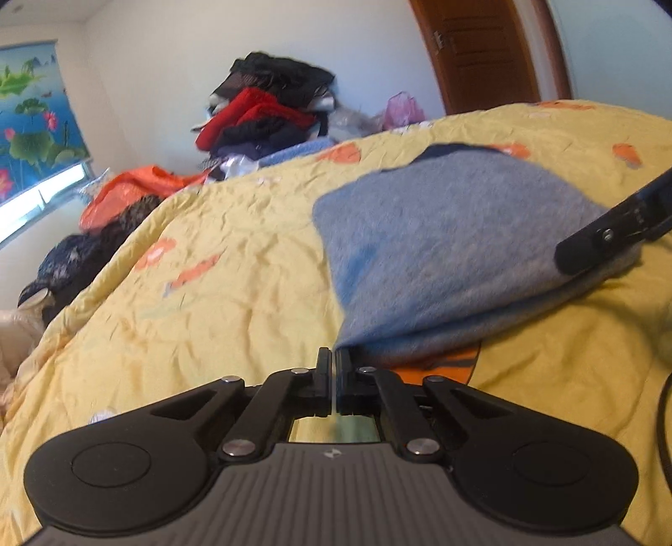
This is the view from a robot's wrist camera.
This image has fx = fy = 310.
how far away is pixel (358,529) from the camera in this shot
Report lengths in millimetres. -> approximately 39 millimetres
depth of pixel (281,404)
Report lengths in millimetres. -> approximately 81 millimetres
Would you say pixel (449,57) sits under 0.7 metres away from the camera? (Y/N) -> N
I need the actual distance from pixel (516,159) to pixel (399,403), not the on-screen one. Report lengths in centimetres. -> approximately 24.0 centimetres
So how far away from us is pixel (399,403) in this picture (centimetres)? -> approximately 7.9 centimetres
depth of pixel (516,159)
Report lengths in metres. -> approximately 0.220 metres
